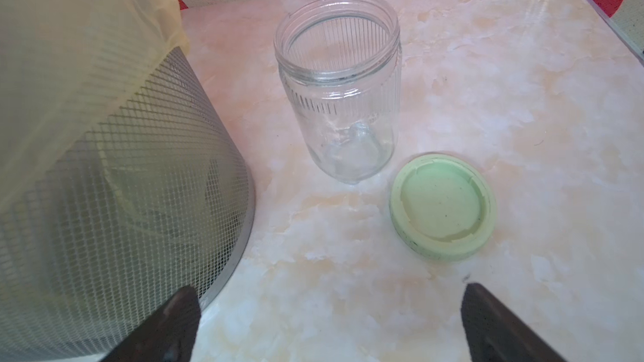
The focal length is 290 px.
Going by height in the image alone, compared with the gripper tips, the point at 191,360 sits lower.
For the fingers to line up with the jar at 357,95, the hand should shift 1.7 cm to the right.
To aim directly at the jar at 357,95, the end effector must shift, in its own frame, up.
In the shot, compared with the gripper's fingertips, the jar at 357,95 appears higher.
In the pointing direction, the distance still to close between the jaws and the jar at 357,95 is 10.5 cm.
